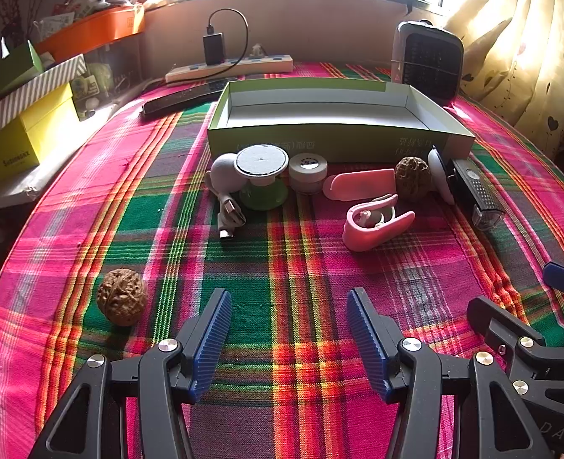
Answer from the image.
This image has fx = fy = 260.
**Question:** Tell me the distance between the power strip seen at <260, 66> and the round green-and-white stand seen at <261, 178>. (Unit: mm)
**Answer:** 398mm

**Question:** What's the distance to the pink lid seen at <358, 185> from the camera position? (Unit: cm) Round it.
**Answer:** 16cm

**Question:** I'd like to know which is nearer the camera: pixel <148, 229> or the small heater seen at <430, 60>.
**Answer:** pixel <148, 229>

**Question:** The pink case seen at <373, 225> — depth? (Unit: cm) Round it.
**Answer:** 14cm

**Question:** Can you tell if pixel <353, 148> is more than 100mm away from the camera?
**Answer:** yep

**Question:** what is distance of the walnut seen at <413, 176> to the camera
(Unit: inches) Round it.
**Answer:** 6in

